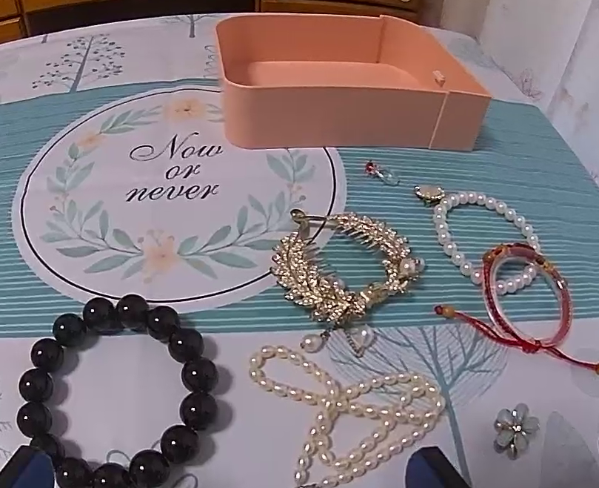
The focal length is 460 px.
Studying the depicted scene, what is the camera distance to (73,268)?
21.3 cm

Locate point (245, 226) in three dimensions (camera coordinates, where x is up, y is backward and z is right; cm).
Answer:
(0.9, -24.2, -2.9)

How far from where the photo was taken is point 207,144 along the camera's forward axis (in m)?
0.286

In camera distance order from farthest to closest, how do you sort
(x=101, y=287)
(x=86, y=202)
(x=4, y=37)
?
(x=4, y=37) > (x=86, y=202) > (x=101, y=287)

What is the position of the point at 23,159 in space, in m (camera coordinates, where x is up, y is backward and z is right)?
(0.065, -0.269, -0.185)

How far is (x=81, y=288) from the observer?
0.676 ft

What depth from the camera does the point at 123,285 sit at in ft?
0.690

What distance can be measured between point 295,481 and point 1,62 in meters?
0.470

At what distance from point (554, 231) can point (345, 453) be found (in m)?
0.212

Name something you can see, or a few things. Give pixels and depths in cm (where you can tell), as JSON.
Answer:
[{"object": "pearl strand", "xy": [355, 416]}, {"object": "tiny charm", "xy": [380, 170], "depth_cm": 28.7}, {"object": "flower brooch", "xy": [515, 428], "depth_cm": 18.1}, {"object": "black bead bracelet", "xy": [120, 396]}, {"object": "red cord bracelet", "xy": [527, 301]}, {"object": "empty pink box", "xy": [346, 74], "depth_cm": 36.7}]

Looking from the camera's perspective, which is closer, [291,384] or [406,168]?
[291,384]

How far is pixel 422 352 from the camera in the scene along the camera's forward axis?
0.203 m

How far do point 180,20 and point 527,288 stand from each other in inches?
16.18

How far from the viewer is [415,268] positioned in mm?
217

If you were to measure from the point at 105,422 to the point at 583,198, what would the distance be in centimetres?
35.5

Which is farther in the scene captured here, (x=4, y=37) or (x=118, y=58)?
(x=4, y=37)

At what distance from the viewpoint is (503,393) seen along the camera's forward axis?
19.4cm

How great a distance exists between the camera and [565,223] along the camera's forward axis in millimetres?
283
